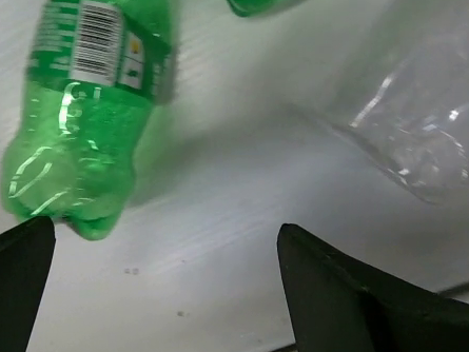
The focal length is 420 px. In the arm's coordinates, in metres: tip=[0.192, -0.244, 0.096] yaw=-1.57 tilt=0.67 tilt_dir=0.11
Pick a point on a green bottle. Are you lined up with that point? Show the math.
Green bottle: pixel (97, 70)
Where the gripper would land, going straight down: (182, 181)
Error right in the image ≈ -0.030 m
Error up in the image ≈ 0.057 m
Image right, in the arm's axes = (cos(yaw), sin(yaw)) = (cos(-1.57), sin(-1.57)) = (0.001, -1.000)
Image up, in the arm's axes = (-sin(yaw), cos(yaw)) = (1.000, 0.001)
Move = error right × image right + error up × image up = -0.030 × (0.001, -1.000) + 0.057 × (1.000, 0.001) = (0.057, 0.030) m
Goal = tip + move = (0.192, -0.244) + (0.057, 0.030) = (0.249, -0.214) m
Length of the move = √(0.057² + 0.030²) = 0.064 m
Lined up (within 0.02 m)? 0.064 ≥ 0.02, so no
